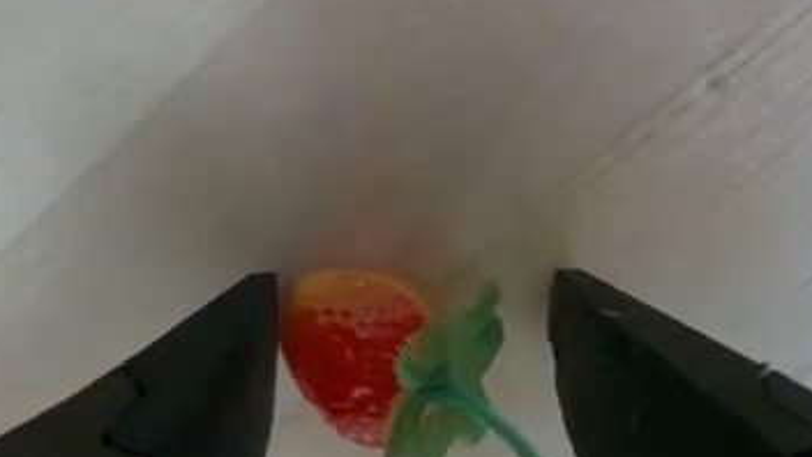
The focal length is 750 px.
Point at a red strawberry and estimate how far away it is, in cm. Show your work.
Pixel: (356, 312)
Edges: (322, 413), (370, 274)
Size in pixels = sqrt((370 - 322)**2 + (413 - 274)**2) = 147 px
True size ~ 1.9 cm
Depth = focal length * true size / size in pixels = 750 * 1.9 / 147 = 9.7 cm
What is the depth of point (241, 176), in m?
0.102
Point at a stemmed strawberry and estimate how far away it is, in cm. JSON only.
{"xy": [388, 361], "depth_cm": 9.5}
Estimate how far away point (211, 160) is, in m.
0.101
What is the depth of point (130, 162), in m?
0.101
